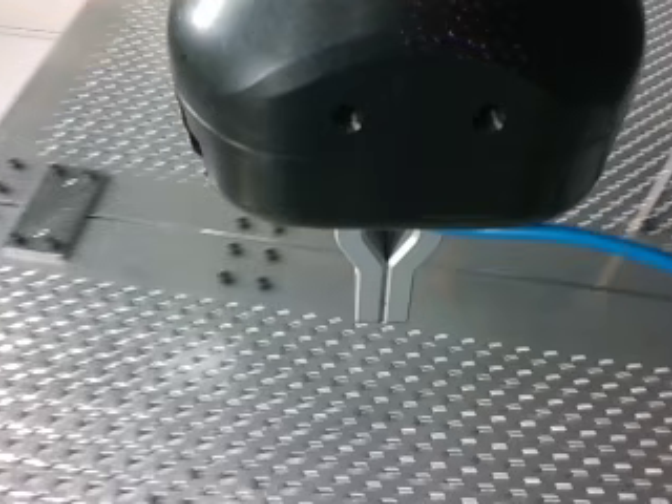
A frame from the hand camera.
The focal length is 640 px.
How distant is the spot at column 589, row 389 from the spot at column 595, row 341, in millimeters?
Straight line: 43 mm.
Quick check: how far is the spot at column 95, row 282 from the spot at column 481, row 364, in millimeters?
roughly 300 mm
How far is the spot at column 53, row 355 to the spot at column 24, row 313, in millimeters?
I'd say 47 mm.
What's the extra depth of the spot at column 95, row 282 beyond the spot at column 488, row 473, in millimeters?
Depth difference is 87 mm.
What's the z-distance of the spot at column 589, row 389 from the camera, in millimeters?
The camera is 451 mm from the spot at column 589, row 389.
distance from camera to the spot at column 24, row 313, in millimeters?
Its depth is about 473 mm.
